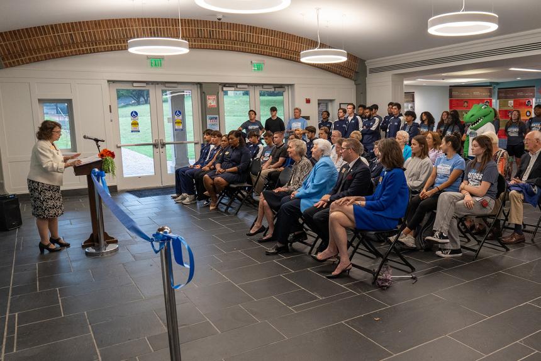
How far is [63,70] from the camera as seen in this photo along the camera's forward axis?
894 cm

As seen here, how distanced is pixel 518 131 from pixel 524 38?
72.5 inches

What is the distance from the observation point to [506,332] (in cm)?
277

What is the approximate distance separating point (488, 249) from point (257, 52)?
7802 millimetres

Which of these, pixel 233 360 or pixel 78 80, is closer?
pixel 233 360

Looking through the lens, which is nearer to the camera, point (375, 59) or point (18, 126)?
point (18, 126)

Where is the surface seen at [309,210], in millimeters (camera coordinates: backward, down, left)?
(-4246, 296, -385)

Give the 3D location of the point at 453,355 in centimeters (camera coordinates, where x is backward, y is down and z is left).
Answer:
(-253, 102, -107)

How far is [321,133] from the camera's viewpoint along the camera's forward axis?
775 cm

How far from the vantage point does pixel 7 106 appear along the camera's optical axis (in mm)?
8492

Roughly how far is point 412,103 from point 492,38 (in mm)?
10452

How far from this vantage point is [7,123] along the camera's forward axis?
336 inches

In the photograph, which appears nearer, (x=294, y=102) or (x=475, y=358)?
(x=475, y=358)

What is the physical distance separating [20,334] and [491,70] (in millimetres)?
15122

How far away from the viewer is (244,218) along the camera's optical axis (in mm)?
6359

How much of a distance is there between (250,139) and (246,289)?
4767 millimetres

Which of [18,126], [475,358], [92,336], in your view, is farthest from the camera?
[18,126]

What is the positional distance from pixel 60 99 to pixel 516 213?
337 inches

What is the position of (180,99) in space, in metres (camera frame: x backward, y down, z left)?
(-10.38, -1.94, 2.16)

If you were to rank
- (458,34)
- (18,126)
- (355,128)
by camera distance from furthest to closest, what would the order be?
(355,128), (18,126), (458,34)

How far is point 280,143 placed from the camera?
6973mm

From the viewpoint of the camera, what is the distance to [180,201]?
26.0 feet

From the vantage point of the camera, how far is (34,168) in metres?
4.67
